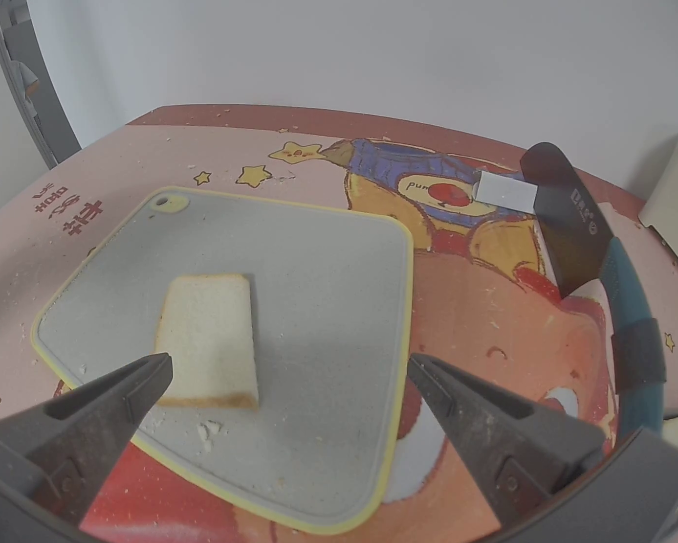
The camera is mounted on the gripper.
Along the viewing direction, how far away is the bread seen at (x=207, y=336)? Spell it out.
one hundred twenty-five millimetres

I want the depth gap: how far behind the spot at (x=281, y=313) is the spot at (x=203, y=79)? Spell it out.
two hundred thirty-five millimetres

What's the as-the-crow-flies distance from the bread seen at (x=207, y=336) to the cutting board seen at (x=329, y=269)? Spell it out.
eighty-six millimetres

Along the viewing direction, how far away is the cutting board seen at (x=329, y=269)? Spell it out.
one hundred seventy millimetres

Range to the spot at (x=362, y=230)? Spell it out.
one hundred ninety-four millimetres

How do the spot at (x=216, y=121) and the spot at (x=317, y=236) compare, which is closer to the camera?
the spot at (x=317, y=236)

distance from camera to the spot at (x=429, y=239)? Spell it out.
one hundred ninety-six millimetres

